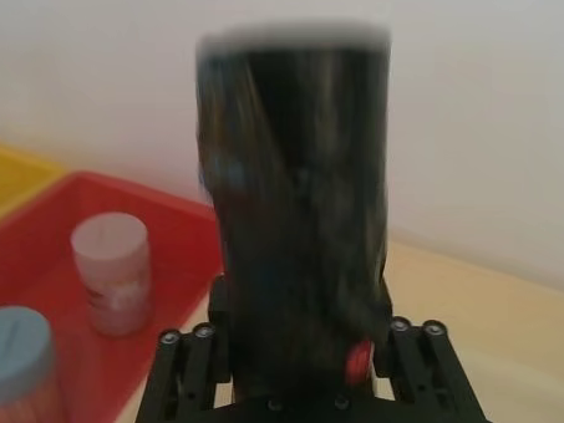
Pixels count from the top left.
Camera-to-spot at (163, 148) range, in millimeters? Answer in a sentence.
Seen from the camera, the spot at (163, 148) lies at a depth of 432 mm.

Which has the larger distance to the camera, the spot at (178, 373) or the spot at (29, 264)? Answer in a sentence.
When the spot at (178, 373) and the spot at (29, 264) are compared by camera distance, the farther is the spot at (29, 264).

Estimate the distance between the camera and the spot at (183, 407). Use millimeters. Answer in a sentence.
The z-distance from the camera to the spot at (183, 407) is 121 mm.

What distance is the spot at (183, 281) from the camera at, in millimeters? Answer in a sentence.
The spot at (183, 281) has a depth from the camera of 418 mm.

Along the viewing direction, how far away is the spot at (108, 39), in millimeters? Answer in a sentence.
The estimated depth of the spot at (108, 39) from the camera is 387 mm.

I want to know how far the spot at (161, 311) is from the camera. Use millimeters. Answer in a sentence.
Looking through the camera, the spot at (161, 311) is about 396 mm away.

